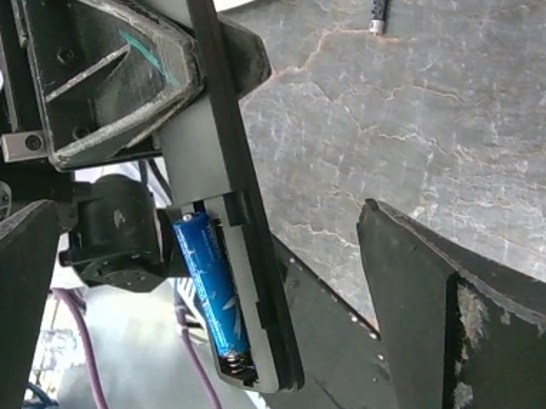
Q1. Tell me how far the end effector's fingertips are from the blue battery.
A1. 1 inch.

